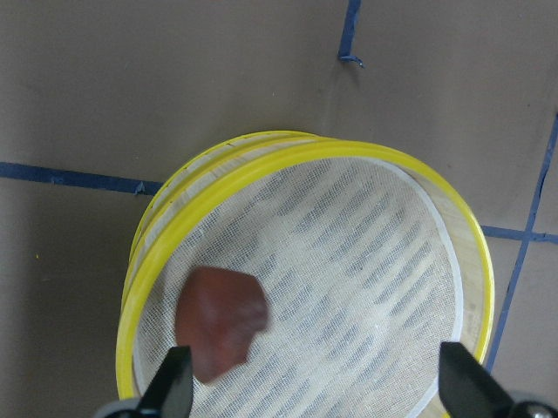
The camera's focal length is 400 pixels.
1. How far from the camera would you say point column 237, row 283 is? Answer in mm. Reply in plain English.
The distance from the camera to point column 237, row 283 is 243 mm.
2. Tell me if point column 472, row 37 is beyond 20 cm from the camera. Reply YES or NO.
YES
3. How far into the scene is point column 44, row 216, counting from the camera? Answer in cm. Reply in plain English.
The distance between the lens and point column 44, row 216 is 27.5 cm.
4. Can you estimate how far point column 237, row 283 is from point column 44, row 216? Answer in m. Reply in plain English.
Going straight from point column 44, row 216 to point column 237, row 283 covers 0.144 m.
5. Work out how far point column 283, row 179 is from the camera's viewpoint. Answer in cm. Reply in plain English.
Relative to the camera, point column 283, row 179 sits at a depth of 23.5 cm.
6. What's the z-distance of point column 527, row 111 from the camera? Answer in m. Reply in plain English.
The distance between the lens and point column 527, row 111 is 0.387 m.
